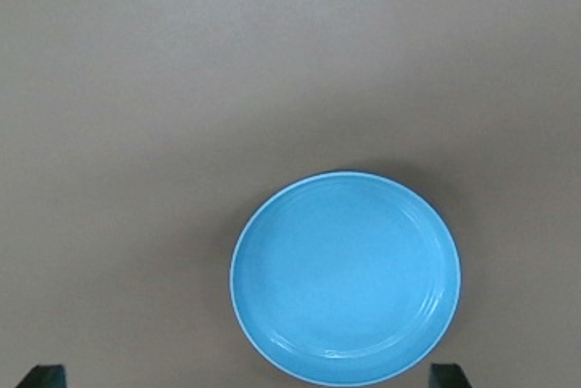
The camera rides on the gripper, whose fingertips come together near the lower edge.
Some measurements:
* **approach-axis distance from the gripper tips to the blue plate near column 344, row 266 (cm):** 37
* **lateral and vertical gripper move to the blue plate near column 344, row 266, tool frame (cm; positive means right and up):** [6, -8]
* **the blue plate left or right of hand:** right
